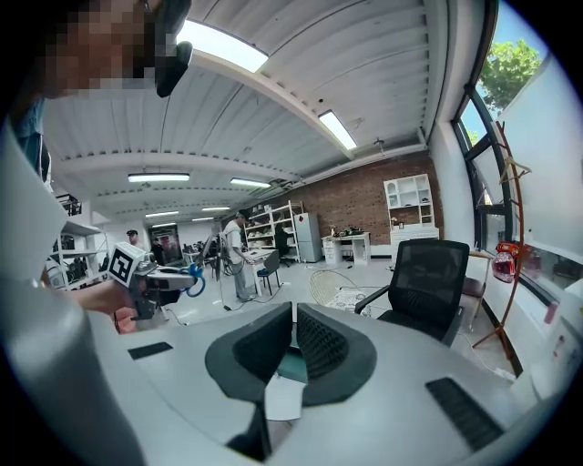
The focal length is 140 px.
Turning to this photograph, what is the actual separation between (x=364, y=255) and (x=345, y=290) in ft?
5.85

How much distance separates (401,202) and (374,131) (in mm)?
1969

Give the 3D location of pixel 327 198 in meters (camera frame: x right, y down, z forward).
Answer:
(1.261, -1.306, 4.817)

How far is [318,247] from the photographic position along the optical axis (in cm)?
508.4

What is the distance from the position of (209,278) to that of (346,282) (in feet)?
15.90

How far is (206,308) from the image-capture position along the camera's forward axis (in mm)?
2559

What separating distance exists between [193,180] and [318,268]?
190.69 inches

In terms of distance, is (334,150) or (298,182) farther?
(298,182)

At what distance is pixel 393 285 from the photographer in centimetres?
90.3

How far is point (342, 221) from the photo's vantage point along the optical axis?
15.083ft

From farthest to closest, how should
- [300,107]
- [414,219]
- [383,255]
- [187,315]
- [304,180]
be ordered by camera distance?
1. [304,180]
2. [383,255]
3. [414,219]
4. [187,315]
5. [300,107]

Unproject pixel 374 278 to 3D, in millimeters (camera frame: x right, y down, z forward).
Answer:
(1831, 987, 2726)

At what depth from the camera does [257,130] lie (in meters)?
2.31

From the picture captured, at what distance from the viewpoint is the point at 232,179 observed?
140.34 inches

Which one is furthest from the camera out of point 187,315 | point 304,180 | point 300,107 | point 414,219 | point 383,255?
point 304,180

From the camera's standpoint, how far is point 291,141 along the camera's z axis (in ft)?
9.52

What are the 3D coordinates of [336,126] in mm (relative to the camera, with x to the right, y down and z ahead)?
(732, -1820, 1885)

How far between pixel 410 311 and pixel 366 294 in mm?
1640

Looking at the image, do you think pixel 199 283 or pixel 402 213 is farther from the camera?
pixel 199 283

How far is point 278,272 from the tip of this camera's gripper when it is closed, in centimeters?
446.1

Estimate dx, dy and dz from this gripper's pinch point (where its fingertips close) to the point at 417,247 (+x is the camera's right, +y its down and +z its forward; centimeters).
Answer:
(93.1, 3.8, 70.2)

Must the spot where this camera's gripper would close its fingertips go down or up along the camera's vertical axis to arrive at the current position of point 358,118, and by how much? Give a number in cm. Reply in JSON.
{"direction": "up", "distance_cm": 244.9}

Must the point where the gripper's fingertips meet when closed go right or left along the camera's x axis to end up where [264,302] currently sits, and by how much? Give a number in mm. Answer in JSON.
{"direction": "left", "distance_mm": 575}

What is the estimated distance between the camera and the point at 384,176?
3.45m

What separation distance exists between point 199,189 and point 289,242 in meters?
4.02

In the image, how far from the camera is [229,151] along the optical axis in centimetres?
279.1

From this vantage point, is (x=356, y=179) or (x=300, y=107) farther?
(x=356, y=179)
